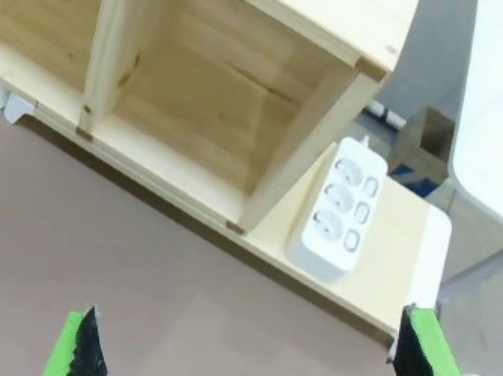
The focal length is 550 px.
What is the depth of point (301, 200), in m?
0.64
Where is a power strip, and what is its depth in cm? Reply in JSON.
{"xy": [344, 212], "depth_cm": 60.1}
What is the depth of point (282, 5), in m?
0.35
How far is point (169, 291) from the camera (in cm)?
58.3
